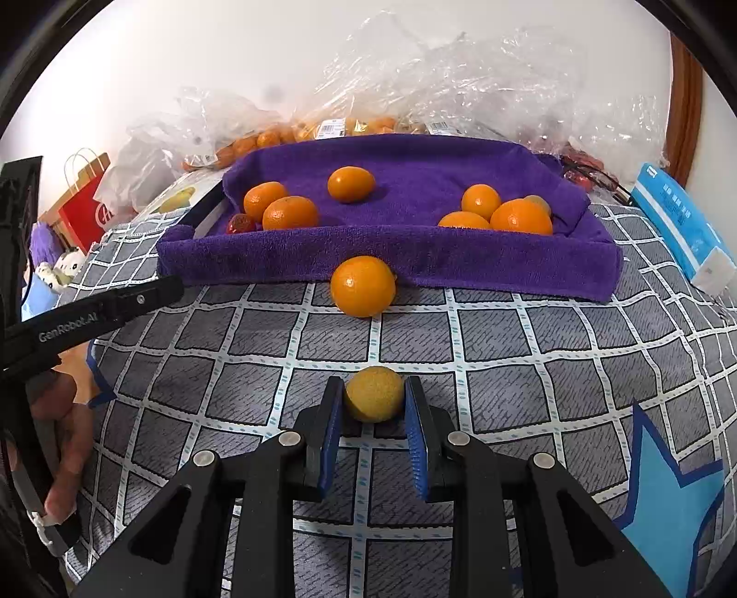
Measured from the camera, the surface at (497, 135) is 28.9 cm away.
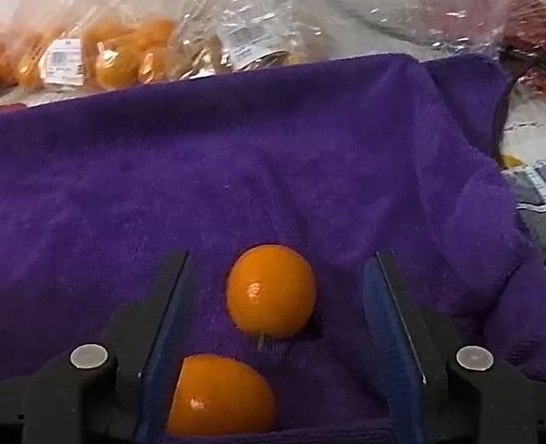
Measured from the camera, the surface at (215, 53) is 30.7 cm away.
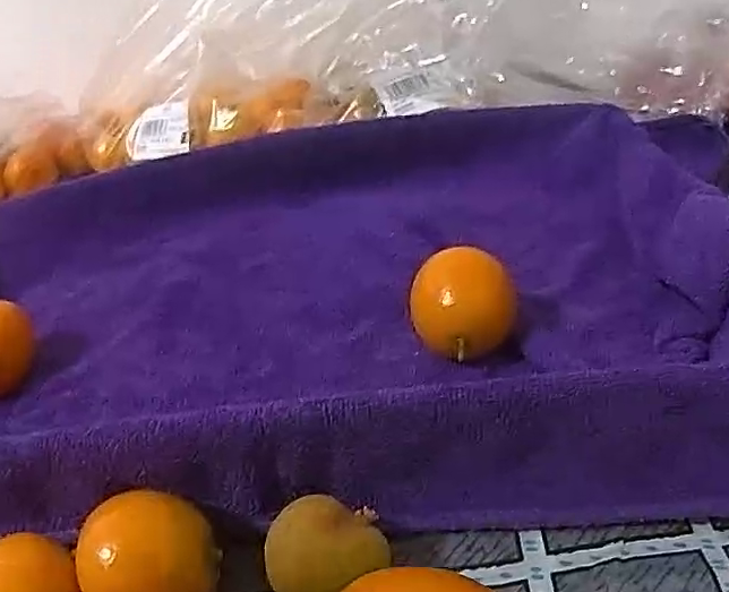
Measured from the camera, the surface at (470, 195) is 30.3 cm away.
